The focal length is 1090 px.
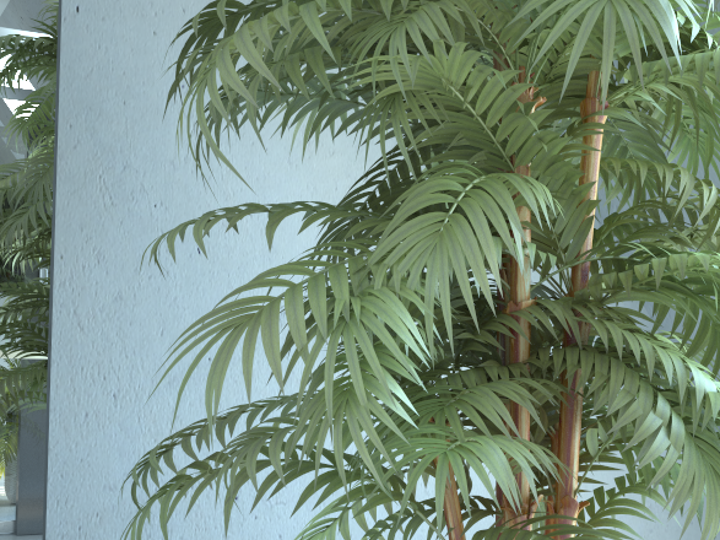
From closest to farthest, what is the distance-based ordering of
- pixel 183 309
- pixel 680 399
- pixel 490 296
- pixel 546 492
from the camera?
pixel 490 296 → pixel 680 399 → pixel 546 492 → pixel 183 309

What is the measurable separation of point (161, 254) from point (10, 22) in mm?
527

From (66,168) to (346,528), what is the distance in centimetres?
98

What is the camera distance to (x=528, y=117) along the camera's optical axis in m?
1.18

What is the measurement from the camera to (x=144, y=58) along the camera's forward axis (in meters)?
2.25

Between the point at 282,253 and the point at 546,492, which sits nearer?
the point at 546,492

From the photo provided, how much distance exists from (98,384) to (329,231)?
32.9 inches

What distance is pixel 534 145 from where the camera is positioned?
49.6 inches

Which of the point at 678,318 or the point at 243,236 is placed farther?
the point at 243,236

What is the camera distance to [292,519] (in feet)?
7.64

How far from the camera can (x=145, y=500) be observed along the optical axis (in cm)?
219

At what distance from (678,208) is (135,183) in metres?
1.22

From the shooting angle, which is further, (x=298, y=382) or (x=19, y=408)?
(x=298, y=382)

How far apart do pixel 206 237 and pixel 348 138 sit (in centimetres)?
40

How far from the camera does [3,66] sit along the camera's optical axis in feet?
7.03

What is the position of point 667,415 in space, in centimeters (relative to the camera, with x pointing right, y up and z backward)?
(32, -15, -112)

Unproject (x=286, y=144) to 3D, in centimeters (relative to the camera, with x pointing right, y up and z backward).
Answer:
(-16, 27, -238)

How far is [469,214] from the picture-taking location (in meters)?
1.08

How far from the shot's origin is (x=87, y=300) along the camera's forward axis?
217cm

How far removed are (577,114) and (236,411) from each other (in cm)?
58

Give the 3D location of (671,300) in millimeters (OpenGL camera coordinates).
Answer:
(385, -37, -1325)

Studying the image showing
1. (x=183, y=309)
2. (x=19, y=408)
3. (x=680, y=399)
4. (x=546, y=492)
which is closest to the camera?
(x=680, y=399)

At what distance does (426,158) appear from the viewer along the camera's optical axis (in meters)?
1.49
